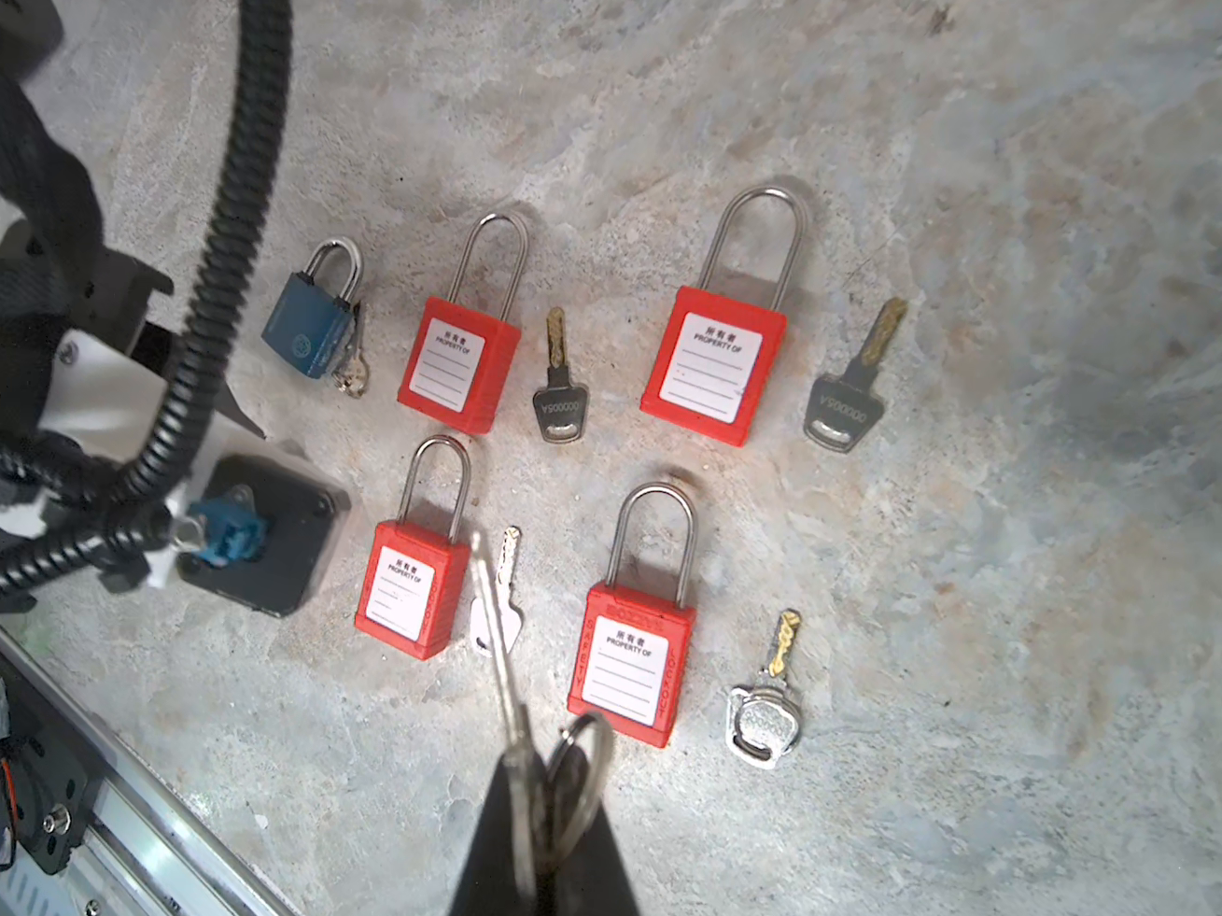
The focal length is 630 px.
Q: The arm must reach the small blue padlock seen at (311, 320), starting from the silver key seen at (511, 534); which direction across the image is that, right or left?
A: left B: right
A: A
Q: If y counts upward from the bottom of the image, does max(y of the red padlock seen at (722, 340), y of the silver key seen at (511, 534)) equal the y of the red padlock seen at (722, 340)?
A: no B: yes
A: B
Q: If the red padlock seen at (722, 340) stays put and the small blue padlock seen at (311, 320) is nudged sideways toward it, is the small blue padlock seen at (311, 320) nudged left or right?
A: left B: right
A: B
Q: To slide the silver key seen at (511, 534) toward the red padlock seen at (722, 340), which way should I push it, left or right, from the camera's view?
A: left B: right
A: B
